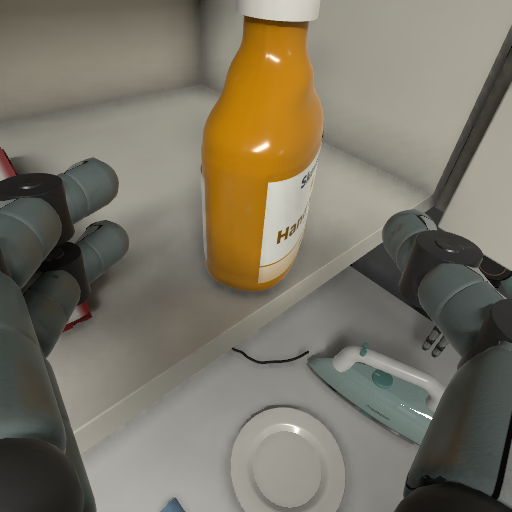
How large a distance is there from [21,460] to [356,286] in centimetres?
103.2

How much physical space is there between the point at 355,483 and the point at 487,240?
0.587 meters

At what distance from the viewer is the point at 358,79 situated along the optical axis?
28.2cm

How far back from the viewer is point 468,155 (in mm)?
255

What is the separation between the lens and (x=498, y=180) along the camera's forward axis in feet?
0.736

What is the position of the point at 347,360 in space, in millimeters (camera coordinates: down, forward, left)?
(209, 716, -183)

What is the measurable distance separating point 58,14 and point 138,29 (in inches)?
2.89

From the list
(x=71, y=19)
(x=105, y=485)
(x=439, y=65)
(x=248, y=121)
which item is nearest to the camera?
(x=248, y=121)

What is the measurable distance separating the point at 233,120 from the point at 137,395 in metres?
0.116

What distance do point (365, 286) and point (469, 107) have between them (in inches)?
32.68

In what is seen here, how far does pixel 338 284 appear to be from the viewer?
1022mm

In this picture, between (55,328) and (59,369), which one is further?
(59,369)

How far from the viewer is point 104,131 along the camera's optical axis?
31.9cm

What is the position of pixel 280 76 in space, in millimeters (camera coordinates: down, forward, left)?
(-67, 134, -9)

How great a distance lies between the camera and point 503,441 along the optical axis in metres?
0.054

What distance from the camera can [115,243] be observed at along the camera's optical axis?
124 millimetres

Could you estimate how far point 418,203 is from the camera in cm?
26.5

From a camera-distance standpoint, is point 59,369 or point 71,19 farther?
point 71,19

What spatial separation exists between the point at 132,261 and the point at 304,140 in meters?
0.116

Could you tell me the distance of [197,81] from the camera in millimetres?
427

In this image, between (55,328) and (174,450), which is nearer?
(55,328)

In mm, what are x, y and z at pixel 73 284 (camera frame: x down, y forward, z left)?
(8, 105, 54)

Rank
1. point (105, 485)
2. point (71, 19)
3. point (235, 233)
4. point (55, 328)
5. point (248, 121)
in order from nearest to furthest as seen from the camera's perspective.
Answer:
point (55, 328), point (248, 121), point (235, 233), point (71, 19), point (105, 485)
